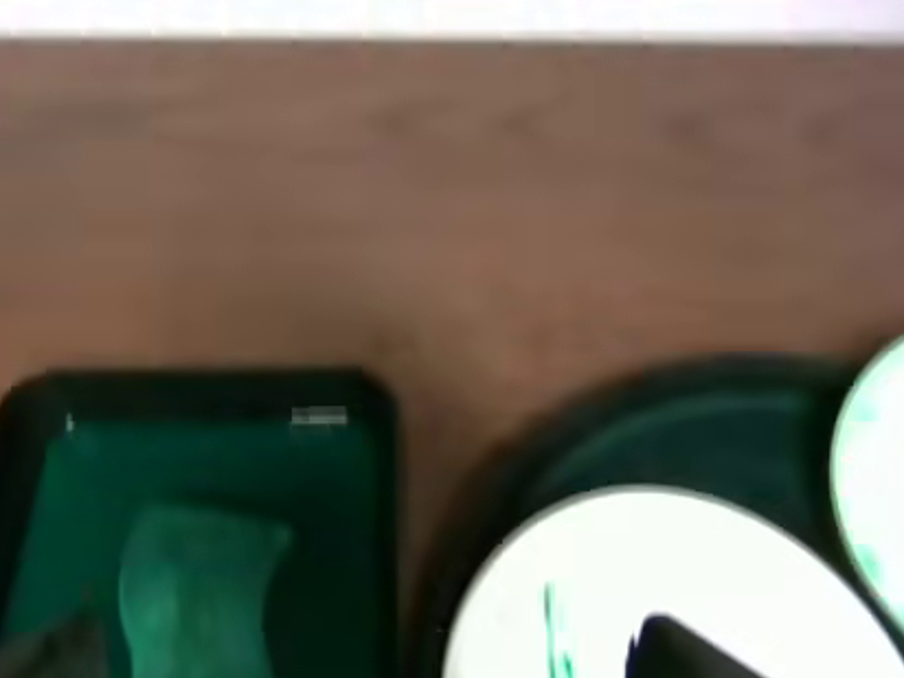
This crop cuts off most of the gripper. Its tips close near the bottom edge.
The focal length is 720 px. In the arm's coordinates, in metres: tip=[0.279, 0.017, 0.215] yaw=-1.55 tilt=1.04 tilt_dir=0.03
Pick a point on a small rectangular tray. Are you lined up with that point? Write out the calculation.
Small rectangular tray: at (257, 439)
Spot straight below the gripper: below the image
Gap right in the image: about -0.058 m
Gap up in the image: about 0.155 m
Image right, in the arm's axes = (cos(yaw), sin(yaw)) = (cos(-1.55), sin(-1.55)) = (0.021, -1.000)
Image up, in the arm's axes = (-sin(yaw), cos(yaw)) = (1.000, 0.021)
Move = gap right * image right + gap up * image up = -0.058 * (0.021, -1.000) + 0.155 * (1.000, 0.021) = (0.154, 0.061) m
New position = tip + move = (0.279, 0.017) + (0.154, 0.061) = (0.433, 0.078) m
Distance to move = sqrt(0.154^2 + 0.061^2) = 0.166 m
Lined up (within 0.02 m)? 0.166 >= 0.02, so no
